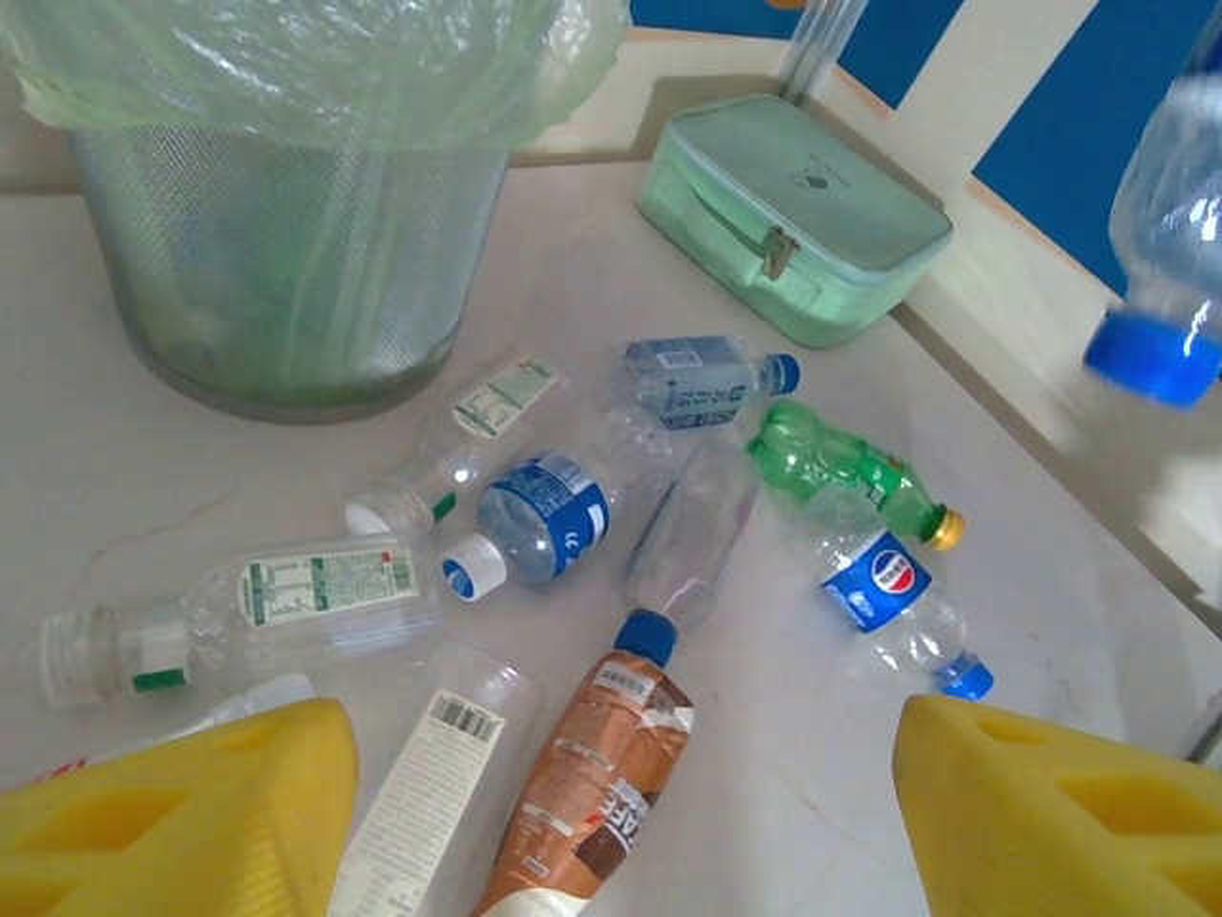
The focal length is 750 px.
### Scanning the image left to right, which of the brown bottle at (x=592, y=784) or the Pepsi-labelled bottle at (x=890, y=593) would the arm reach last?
the Pepsi-labelled bottle

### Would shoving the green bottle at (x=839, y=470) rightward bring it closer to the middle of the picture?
no

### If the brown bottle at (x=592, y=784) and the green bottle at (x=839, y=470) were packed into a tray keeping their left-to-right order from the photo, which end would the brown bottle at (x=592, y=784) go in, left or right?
left

